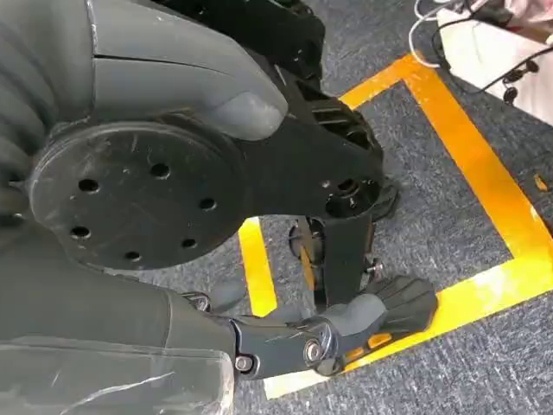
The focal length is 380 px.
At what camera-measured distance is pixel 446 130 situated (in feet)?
2.480

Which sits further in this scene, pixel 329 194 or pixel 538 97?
pixel 538 97

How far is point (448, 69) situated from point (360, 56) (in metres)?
0.240

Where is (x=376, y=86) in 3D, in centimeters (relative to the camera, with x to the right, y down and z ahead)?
(24.4, -29.6, 90.6)

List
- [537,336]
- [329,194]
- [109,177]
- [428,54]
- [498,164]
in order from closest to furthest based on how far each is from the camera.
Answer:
[109,177], [329,194], [537,336], [498,164], [428,54]

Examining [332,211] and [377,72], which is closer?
[332,211]

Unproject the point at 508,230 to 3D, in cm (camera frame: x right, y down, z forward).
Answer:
(39.0, 3.9, 61.4)

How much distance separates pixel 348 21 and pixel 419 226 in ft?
2.226

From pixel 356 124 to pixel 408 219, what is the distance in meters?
0.453

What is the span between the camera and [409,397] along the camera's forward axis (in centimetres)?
58.0

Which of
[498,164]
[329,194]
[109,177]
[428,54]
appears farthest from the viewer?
[428,54]

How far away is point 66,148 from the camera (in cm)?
16.7

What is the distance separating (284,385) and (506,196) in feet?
1.717

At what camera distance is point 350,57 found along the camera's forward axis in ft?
3.263

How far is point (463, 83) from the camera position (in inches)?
30.92

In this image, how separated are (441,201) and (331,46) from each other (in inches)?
23.18

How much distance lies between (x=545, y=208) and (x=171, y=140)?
2.136 feet

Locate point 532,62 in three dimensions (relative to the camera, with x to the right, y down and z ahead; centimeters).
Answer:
(41.2, -23.3, 58.8)

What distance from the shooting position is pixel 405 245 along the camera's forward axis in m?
0.693

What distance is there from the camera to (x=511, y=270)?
1.917 ft

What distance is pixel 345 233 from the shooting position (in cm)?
37.3

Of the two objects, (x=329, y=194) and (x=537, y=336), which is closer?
(x=329, y=194)

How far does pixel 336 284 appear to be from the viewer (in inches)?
17.31
